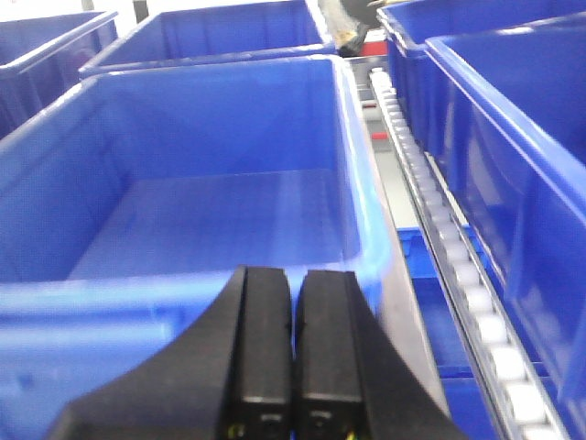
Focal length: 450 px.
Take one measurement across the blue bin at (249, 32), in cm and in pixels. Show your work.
Real span ≈ 33.9 cm
Edges: (111, 46), (325, 25)
Span in pixels = √((325 − 111)² + (46 − 25)²) = 215 px
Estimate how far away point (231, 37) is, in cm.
99.5
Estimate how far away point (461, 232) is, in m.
0.504
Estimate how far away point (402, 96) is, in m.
0.787
